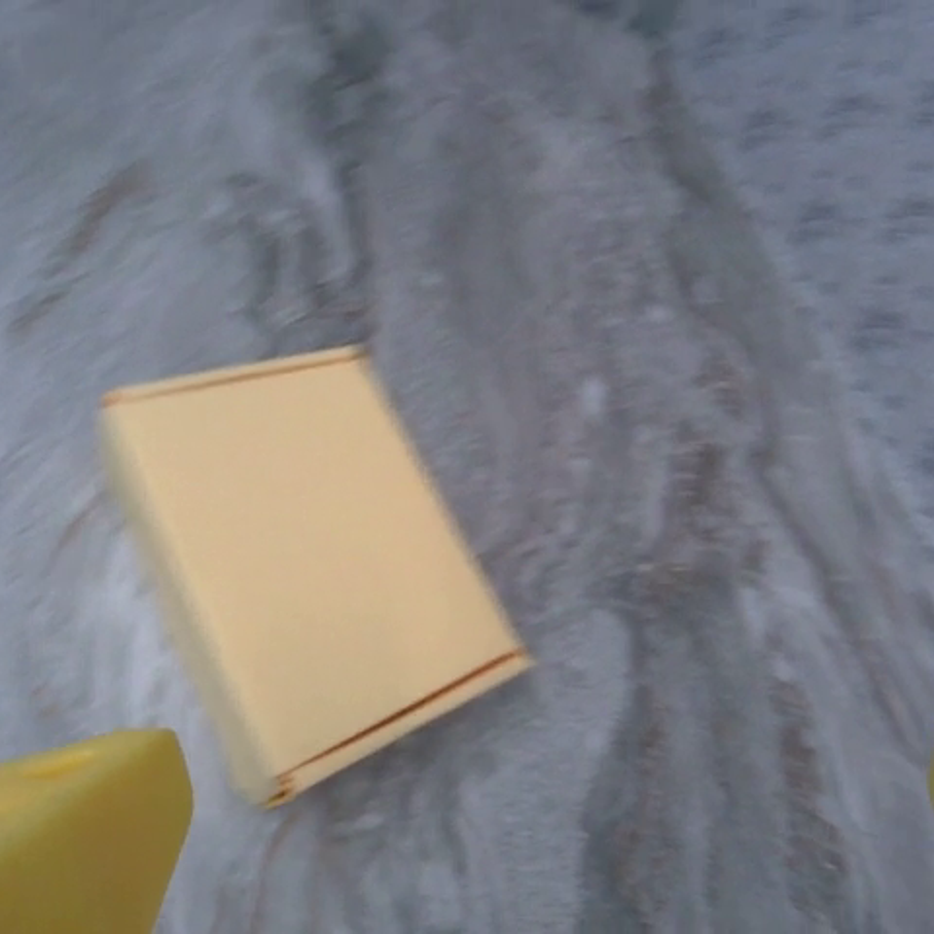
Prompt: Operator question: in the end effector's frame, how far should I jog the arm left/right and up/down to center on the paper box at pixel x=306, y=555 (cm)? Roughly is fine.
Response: left: 9 / down: 7

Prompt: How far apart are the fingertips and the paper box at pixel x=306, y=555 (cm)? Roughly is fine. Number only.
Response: 20

